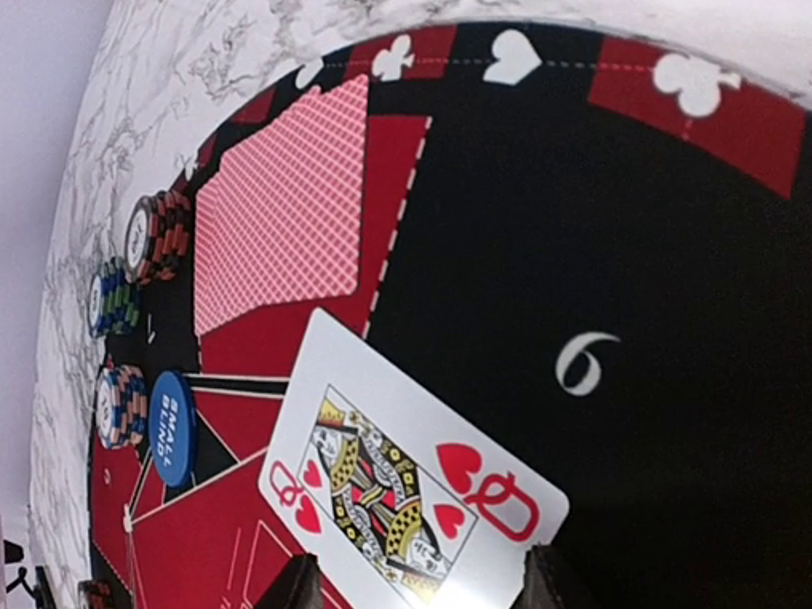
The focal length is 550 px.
Which way, and how far, should the hand shift sideways to be centered on the blue button at column 173, row 414?
=> Left: 100 mm
remaining fingertip advance to the blue button at column 173, row 414?
=> ~104 mm
